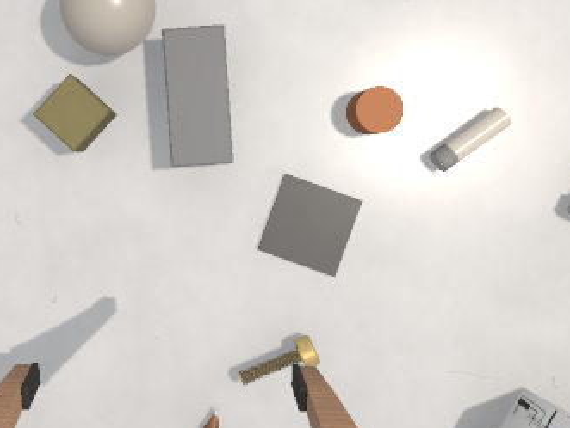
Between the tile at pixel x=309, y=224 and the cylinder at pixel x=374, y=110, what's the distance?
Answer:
about 3.2 in
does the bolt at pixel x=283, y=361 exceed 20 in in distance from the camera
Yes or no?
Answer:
no
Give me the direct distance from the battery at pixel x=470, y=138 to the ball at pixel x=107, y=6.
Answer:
about 9.1 in
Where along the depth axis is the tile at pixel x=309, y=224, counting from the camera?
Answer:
about 14.3 in
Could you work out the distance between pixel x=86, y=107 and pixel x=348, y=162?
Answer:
about 6.6 in
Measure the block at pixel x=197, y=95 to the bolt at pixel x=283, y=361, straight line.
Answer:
about 6.8 in
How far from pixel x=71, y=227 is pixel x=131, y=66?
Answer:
about 4.4 in
